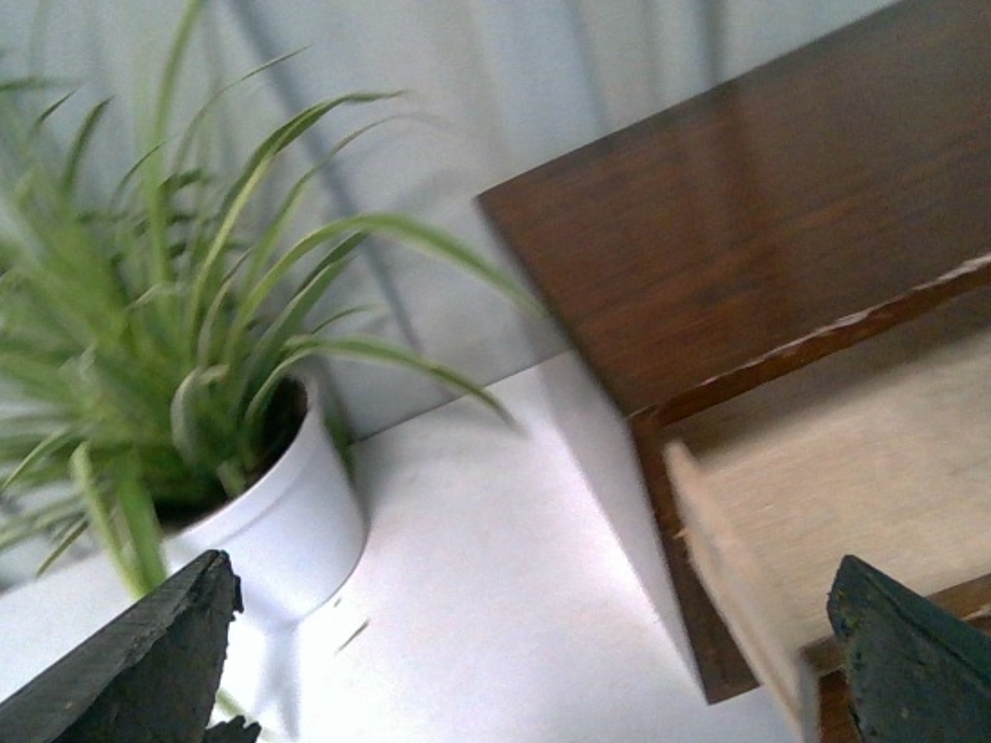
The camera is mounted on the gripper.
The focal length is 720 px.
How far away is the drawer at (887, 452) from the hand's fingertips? The Euclidean distance from the gripper fingertips to the drawer at (887, 452) is 0.265 meters.
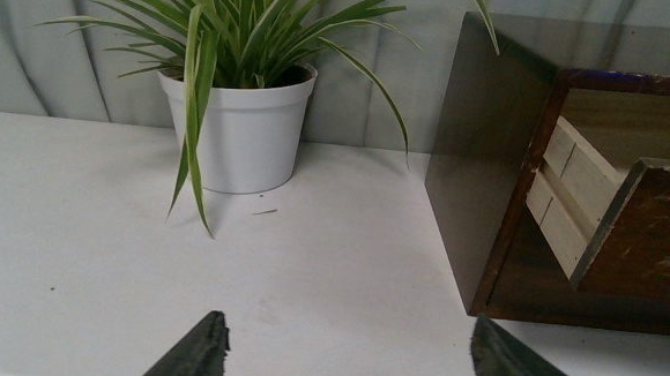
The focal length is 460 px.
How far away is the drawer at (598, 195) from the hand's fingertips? The Euclidean distance from the gripper fingertips to the drawer at (598, 195) is 0.220 meters.
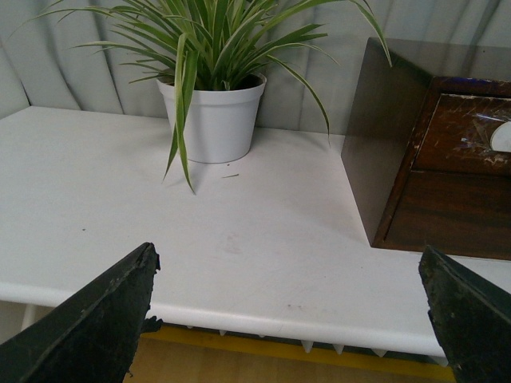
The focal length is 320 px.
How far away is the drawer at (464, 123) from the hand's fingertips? The Euclidean distance from the gripper fingertips to the drawer at (464, 123) is 0.296 meters.
